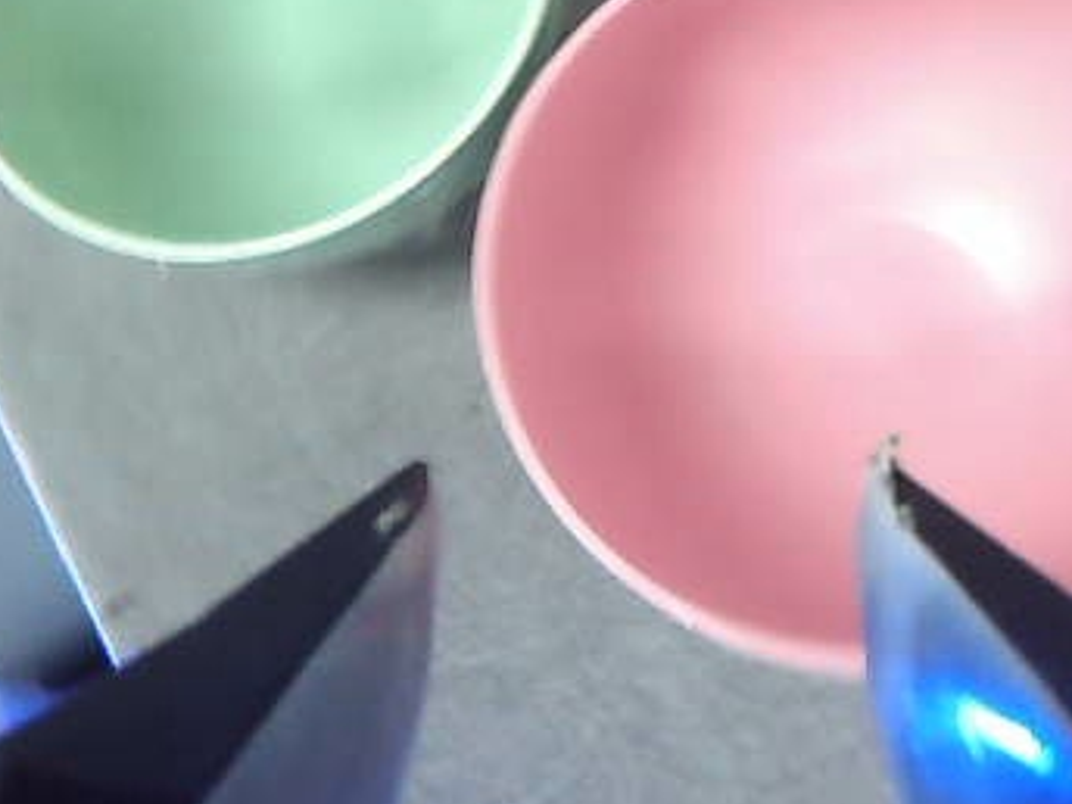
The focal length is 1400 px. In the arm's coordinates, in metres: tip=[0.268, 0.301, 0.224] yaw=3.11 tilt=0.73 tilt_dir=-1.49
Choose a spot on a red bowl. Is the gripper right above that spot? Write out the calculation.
Red bowl: pixel (892, 260)
Spot straight below the gripper: (710, 607)
Offset right in the picture ≈ 0.040 m
Offset up in the picture ≈ 0.086 m
Picture right, in the arm's axes = (cos(yaw), sin(yaw)) = (cos(3.11), sin(3.11)) = (-1.000, 0.032)
Picture up, in the arm's axes = (-sin(yaw), cos(yaw)) = (-0.032, -1.000)
Move = offset right × picture right + offset up × picture up = 0.040 × (-1.000, 0.032) + 0.086 × (-0.032, -1.000) = (-0.043, -0.085) m
New position = tip + move = (0.268, 0.301) + (-0.043, -0.085) = (0.225, 0.216) m
Distance to move = √((-0.043)² + (-0.085)²) = 0.095 m
Lined up (within 0.02 m)? 0.095 ≥ 0.02, so no
